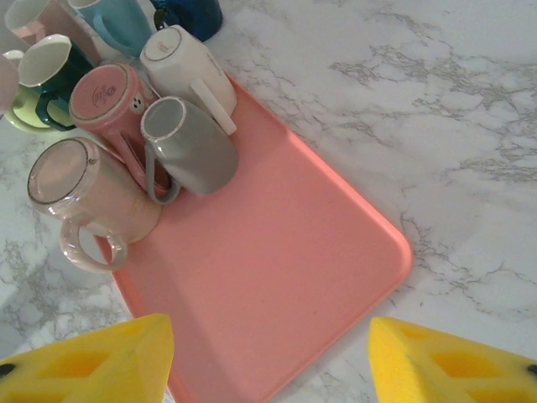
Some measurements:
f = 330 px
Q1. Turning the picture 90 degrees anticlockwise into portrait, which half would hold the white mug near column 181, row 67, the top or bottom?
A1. Bottom.

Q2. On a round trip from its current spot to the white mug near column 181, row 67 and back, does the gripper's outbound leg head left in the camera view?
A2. Yes.

